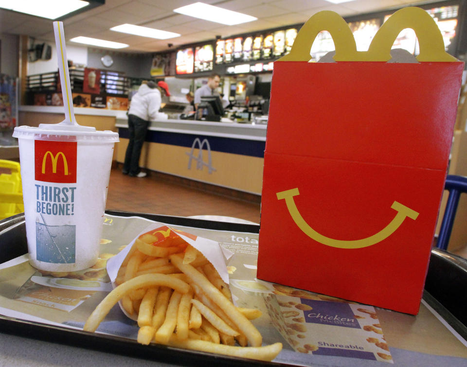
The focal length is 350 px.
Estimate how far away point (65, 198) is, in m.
0.754
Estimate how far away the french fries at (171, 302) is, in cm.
56.5
